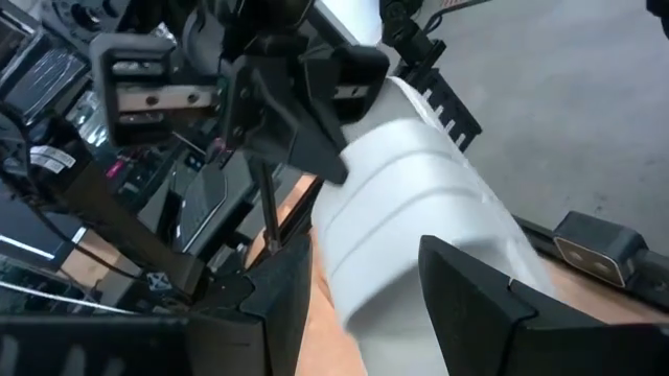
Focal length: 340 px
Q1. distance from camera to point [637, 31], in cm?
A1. 140.7 cm

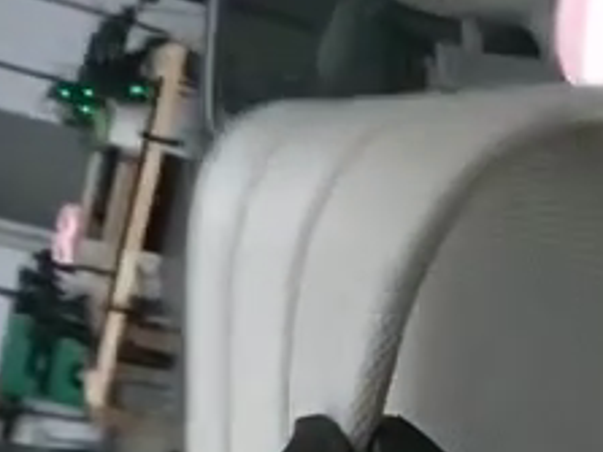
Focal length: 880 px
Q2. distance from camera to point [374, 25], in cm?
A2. 140.6 cm

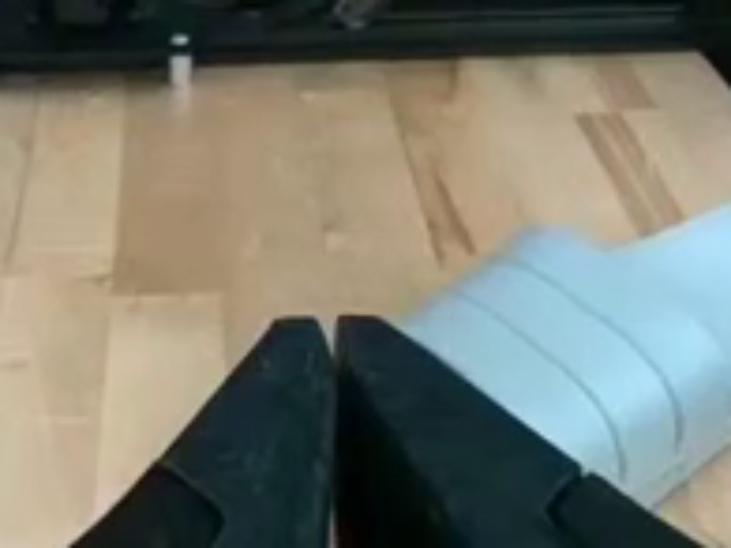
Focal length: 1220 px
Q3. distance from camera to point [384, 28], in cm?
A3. 70.4 cm

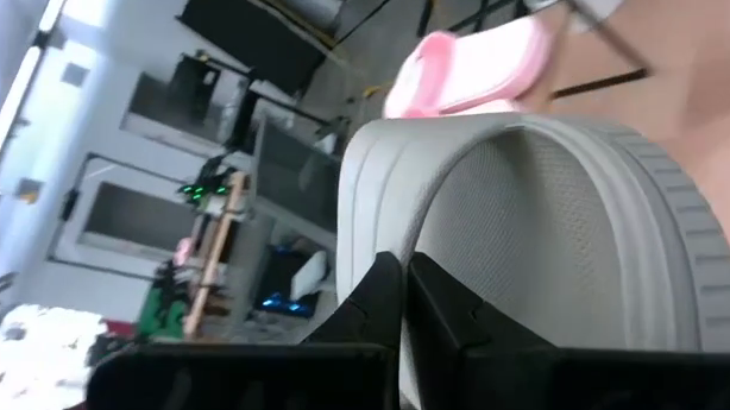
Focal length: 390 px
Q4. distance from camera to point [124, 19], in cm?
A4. 370.1 cm

